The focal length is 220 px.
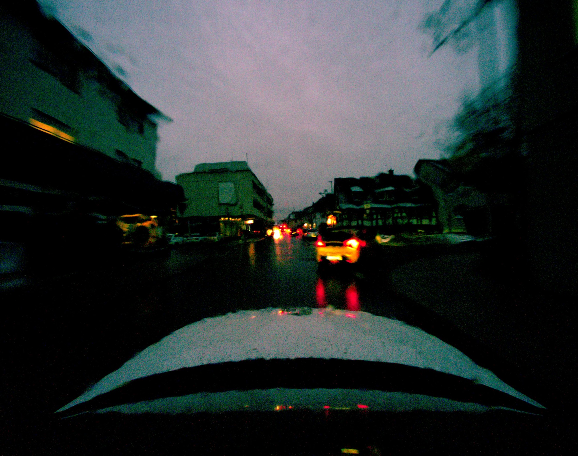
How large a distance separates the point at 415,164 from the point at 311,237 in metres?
21.6

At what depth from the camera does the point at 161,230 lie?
1334cm

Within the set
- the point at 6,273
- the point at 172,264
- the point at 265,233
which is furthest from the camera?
the point at 265,233

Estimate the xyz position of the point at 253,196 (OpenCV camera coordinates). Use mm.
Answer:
(-6772, -5047, 36773)

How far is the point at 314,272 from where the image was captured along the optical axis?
7.62 m

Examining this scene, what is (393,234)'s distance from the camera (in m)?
26.0

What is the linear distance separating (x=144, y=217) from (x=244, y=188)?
82.5ft

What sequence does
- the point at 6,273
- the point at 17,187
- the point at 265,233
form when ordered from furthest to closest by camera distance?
the point at 265,233 > the point at 17,187 > the point at 6,273

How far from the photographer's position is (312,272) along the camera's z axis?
25.0ft

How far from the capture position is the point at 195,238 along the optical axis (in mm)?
26385

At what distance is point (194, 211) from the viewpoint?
3642 centimetres

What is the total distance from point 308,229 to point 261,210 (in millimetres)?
27034

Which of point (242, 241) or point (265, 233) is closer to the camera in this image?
point (242, 241)

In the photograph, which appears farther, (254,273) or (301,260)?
(301,260)

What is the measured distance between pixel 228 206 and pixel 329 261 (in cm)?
3148

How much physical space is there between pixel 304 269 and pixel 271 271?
1.20 m

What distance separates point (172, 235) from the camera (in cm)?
1394

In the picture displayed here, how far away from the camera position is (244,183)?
36.4m

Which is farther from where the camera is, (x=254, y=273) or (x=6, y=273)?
(x=254, y=273)

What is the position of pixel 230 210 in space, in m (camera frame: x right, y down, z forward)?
(-10.55, -2.64, 36.28)

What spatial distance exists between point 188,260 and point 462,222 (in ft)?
95.5

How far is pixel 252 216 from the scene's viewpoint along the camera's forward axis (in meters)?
36.3

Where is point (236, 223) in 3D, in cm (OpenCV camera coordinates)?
(-953, -49, 3629)
